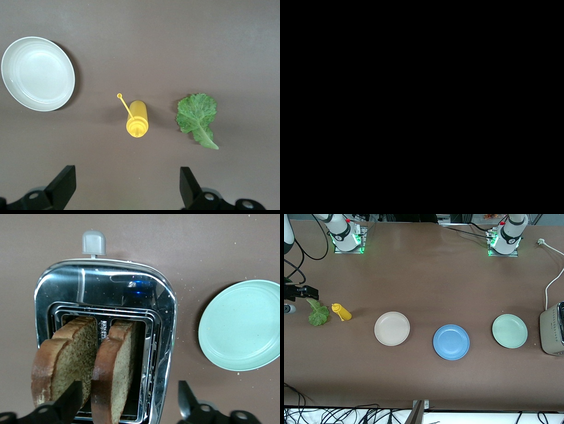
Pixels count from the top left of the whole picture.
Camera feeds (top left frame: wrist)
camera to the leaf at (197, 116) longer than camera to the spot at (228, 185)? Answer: no
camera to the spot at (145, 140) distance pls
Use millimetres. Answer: 546
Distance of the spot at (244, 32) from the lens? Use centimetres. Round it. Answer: 45
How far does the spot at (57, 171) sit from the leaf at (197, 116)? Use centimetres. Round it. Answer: 48
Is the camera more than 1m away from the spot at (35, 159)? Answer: no
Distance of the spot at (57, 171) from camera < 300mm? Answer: no
